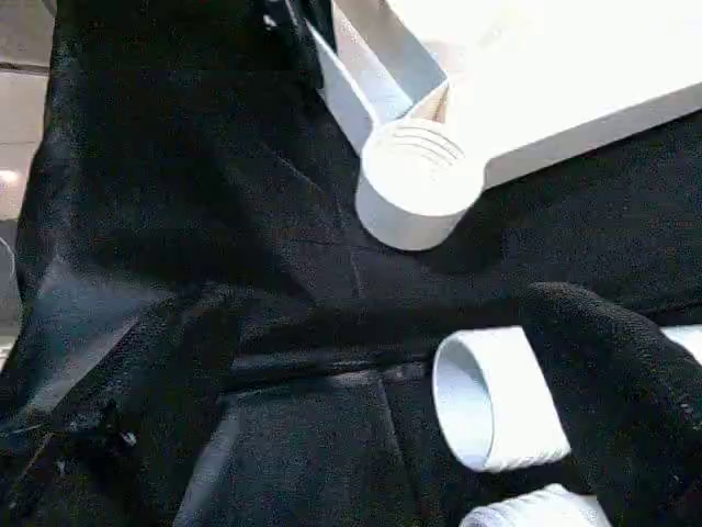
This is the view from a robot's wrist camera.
1. Along the viewing direction, how far away is pixel [615, 436]? I need it in cm. Roughly is fine.
~8 cm.
2. From this vantage point, how far off is pixel [602, 466]? I need it in cm. Roughly is fine.
~8 cm.
3. I want to know how far pixel [624, 410] is from the camera. I need it in cm. Roughly is fine.
~7 cm.
4. distance from camera to pixel [654, 393]? I need it in cm. Roughly is fine.
~7 cm.
5. Check whether the distance from the camera to pixel [666, 351] is below 10 cm.
Yes.
6. How far away does pixel [579, 421] sit from the point where this was shot? I need it in cm. Roughly is fine.
~8 cm.
7. Pixel [644, 429] — depth? I need it in cm. Roughly is fine.
~7 cm.
